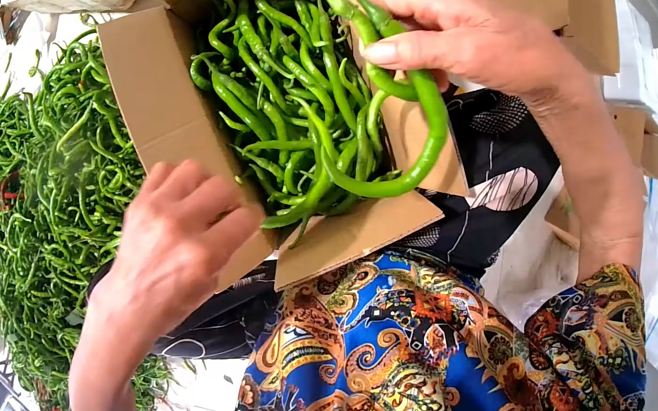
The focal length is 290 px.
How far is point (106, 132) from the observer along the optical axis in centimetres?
45.3

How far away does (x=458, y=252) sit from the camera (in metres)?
0.371

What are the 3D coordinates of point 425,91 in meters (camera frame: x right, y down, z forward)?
(0.061, -0.071, 0.165)

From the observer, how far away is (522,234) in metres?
0.779

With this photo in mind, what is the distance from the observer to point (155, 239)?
14.5 cm

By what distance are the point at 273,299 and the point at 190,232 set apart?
25.4cm

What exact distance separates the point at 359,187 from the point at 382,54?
88 mm

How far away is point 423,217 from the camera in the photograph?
0.266 metres

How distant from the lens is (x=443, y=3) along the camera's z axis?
0.117m

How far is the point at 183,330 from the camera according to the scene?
29.9 cm

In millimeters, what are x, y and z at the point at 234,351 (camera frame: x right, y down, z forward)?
(-136, 212, 366)

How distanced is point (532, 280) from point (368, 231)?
0.848 m

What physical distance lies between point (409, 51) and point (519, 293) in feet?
3.186

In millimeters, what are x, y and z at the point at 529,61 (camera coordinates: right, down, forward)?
(102, -72, 107)

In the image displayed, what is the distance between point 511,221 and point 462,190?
5.27 inches

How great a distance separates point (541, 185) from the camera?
267mm

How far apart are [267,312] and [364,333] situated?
165mm

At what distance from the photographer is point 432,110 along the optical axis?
0.171m
